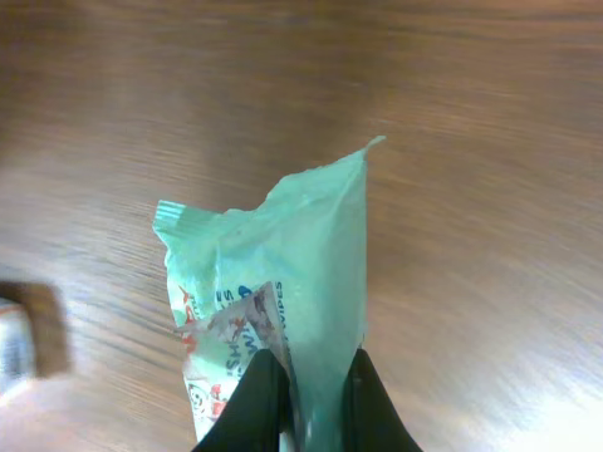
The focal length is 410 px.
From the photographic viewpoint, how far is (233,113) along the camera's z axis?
169 millimetres

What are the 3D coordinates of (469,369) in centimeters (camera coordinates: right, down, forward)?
(6.4, 5.5, 15.5)

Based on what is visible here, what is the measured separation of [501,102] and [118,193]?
17.0cm

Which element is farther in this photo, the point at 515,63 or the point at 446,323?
the point at 446,323

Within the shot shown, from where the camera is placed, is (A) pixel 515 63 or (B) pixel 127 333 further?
(B) pixel 127 333

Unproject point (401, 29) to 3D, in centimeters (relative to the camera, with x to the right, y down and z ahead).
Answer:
(3.5, -6.8, 14.1)

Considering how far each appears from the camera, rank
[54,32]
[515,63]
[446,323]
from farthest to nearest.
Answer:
1. [54,32]
2. [446,323]
3. [515,63]

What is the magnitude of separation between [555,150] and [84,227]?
213 millimetres

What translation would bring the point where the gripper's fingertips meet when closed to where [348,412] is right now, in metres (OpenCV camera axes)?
(0.007, -0.004, -0.028)

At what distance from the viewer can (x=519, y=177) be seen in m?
0.14

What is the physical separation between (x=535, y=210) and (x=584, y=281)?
1.14 inches

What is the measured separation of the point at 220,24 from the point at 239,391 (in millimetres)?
145

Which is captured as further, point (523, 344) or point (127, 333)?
point (127, 333)

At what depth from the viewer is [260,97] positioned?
0.16 metres

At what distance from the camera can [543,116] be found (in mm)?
131

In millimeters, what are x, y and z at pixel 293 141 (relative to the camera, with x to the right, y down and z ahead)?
(-3, -34, 162)

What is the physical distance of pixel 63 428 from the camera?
0.25 metres

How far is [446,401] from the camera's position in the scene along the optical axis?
6.30 inches

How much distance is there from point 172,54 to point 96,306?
0.14 metres

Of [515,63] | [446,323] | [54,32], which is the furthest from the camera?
[54,32]

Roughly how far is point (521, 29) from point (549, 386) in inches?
4.86

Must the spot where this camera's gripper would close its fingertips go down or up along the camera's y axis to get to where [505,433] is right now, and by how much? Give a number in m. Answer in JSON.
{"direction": "down", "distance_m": 0.045}

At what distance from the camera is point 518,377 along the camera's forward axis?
0.15 meters

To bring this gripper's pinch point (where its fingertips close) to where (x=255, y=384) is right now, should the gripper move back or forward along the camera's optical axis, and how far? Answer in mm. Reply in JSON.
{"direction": "back", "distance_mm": 19}

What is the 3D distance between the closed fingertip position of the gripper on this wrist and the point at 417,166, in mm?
88

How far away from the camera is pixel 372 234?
0.16 m

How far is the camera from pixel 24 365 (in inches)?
9.32
